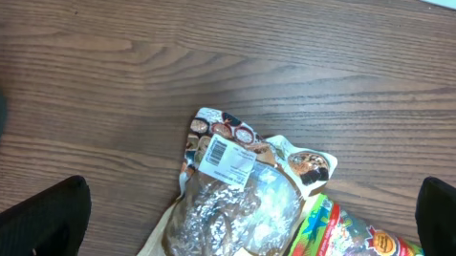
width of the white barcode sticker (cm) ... 4.7
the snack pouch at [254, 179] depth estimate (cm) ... 30.3
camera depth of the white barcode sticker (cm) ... 30.5
